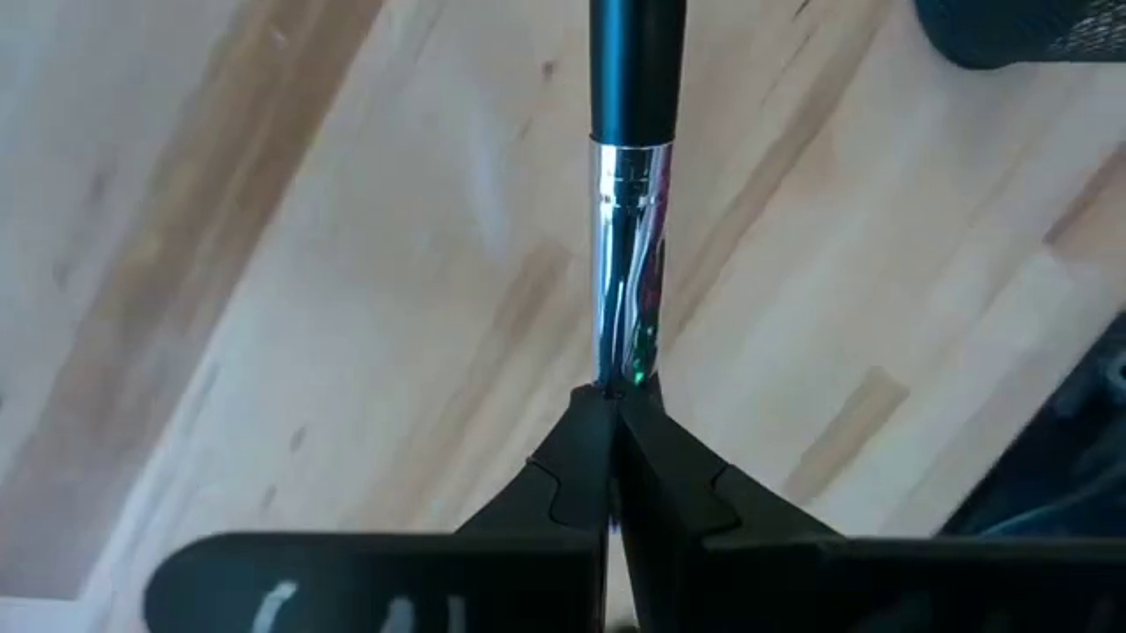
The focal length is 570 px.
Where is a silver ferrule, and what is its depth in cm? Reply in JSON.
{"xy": [630, 167], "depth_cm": 8.1}
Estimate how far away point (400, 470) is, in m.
0.128
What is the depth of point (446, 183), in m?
0.105
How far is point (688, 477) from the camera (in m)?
0.071
